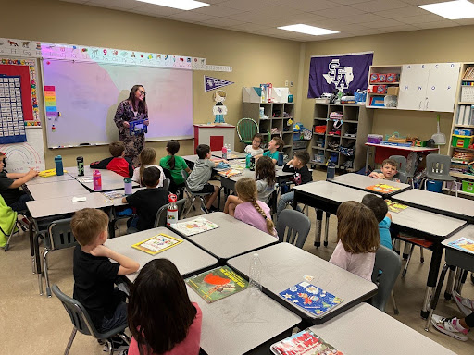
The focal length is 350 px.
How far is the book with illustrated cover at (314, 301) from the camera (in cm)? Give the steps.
Endpoints: (279, 293), (342, 301)
Real size ≈ 32.3 cm
Size in pixels = √((342 - 279)² + (301 - 293)²) = 64 px
Distance from the camera = focal length × real size / size in pixels = 350 × 32.3 / 64 = 176.6 cm
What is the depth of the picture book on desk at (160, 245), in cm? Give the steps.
Endpoints: (131, 246), (182, 240)
Real size ≈ 34.9 cm
Size in pixels = √((182 - 131)² + (246 - 240)²) = 51 px
Distance from the camera = focal length × real size / size in pixels = 350 × 34.9 / 51 = 239.5 cm
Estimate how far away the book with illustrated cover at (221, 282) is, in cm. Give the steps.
Endpoints: (186, 279), (249, 285)
Real size ≈ 34.8 cm
Size in pixels = √((249 - 186)² + (285 - 279)²) = 63 px
Distance from the camera = focal length × real size / size in pixels = 350 × 34.8 / 63 = 193.3 cm
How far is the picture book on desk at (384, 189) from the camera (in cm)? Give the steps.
Endpoints: (365, 187), (399, 189)
Real size ≈ 37.3 cm
Size in pixels = √((399 - 365)² + (189 - 187)²) = 34 px
Distance from the camera = focal length × real size / size in pixels = 350 × 37.3 / 34 = 384.0 cm
